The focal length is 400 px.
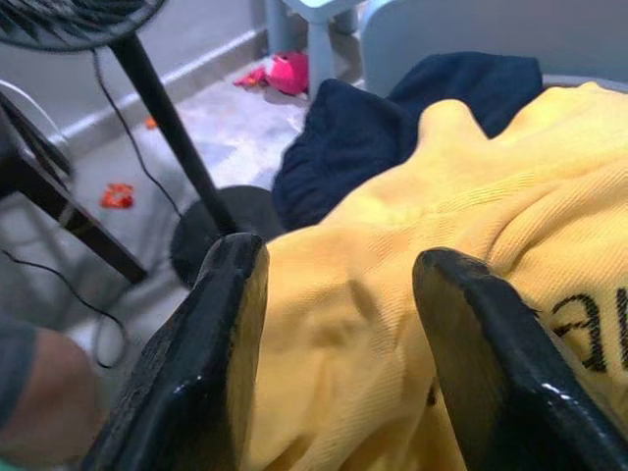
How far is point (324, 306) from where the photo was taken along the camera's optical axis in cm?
12.8

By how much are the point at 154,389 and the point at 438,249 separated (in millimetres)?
70

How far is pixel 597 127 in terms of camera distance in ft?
0.511

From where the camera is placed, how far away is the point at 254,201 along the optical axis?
0.996 metres

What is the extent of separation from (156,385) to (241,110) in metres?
1.230

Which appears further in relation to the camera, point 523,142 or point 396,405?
point 523,142

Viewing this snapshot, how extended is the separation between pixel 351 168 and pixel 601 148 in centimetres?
12.4

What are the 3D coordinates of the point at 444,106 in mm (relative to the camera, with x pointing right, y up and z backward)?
(62, 61, -189)

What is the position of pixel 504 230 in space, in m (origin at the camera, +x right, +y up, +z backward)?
(0.057, 0.002, -0.118)

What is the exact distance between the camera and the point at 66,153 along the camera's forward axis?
1115 millimetres

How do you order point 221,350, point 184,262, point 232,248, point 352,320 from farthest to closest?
point 184,262 > point 352,320 > point 232,248 > point 221,350

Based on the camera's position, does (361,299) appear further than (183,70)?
No

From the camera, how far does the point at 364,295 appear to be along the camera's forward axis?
0.399 ft

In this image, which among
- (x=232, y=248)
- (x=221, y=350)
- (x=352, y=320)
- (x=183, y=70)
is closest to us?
(x=221, y=350)

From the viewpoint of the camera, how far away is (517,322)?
0.066 m

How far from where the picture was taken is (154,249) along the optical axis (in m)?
0.976

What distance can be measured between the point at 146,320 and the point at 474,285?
3.049 feet

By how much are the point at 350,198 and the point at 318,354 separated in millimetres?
65

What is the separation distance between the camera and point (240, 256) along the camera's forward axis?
0.085 m

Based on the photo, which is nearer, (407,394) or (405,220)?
(407,394)

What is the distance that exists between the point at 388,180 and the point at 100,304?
0.940 m

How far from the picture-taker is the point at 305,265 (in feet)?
0.450

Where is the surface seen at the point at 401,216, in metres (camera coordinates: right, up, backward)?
(0.031, 0.007, -0.142)
